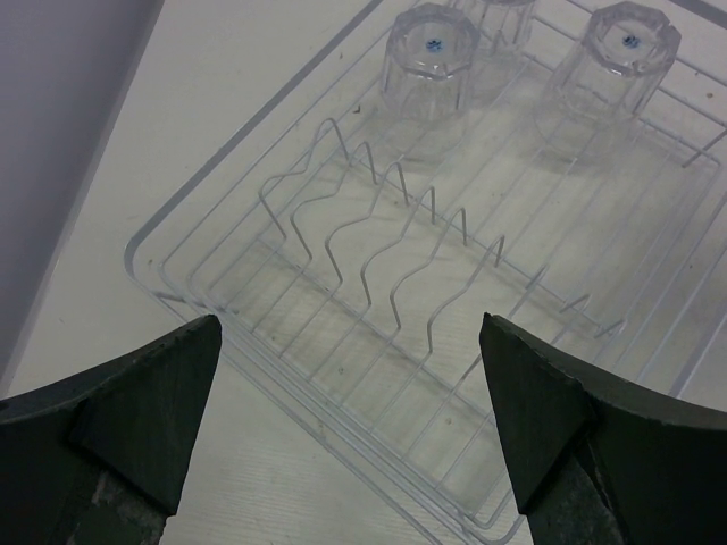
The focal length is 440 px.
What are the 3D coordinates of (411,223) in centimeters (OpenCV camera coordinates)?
(3.6, -4.7, 39.2)

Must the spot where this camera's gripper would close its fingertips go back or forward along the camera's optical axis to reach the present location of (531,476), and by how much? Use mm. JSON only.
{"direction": "back", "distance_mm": 41}

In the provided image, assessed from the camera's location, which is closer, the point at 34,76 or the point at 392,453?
the point at 392,453

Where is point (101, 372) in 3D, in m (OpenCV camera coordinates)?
(-0.059, 0.021, 0.097)

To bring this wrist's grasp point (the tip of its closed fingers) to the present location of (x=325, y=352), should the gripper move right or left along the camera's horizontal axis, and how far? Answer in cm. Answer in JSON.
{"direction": "left", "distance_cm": 2.9}

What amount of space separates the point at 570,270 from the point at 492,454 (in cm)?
16.5

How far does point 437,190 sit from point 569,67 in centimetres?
13.9

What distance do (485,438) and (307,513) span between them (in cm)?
14.5

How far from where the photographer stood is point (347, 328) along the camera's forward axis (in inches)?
14.37

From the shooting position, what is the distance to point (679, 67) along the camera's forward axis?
0.431m

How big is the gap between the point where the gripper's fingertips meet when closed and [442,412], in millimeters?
222

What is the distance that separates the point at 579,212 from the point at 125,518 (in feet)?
1.296

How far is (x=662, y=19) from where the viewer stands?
1.026 feet

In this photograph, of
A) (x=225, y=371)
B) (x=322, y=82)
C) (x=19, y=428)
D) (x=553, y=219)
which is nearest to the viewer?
(x=19, y=428)

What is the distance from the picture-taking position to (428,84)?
1.038 feet

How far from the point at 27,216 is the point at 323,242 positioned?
272 millimetres

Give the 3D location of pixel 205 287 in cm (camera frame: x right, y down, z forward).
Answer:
(-14.2, 1.0, 37.9)

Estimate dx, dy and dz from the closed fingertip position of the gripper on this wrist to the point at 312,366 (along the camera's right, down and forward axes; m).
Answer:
(-0.038, 0.048, 0.209)

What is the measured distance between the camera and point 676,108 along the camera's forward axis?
41.8 centimetres

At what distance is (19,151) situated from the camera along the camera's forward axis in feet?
1.257

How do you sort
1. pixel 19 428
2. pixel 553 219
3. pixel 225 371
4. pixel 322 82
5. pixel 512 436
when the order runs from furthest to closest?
1. pixel 322 82
2. pixel 553 219
3. pixel 225 371
4. pixel 512 436
5. pixel 19 428

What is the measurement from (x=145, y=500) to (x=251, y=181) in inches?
13.45

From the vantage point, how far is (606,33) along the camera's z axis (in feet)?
1.034

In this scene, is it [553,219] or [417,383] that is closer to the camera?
[417,383]

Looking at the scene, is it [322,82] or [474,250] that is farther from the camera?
[322,82]

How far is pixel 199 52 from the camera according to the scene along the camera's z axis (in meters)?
0.453

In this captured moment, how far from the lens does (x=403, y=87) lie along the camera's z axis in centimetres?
32.5
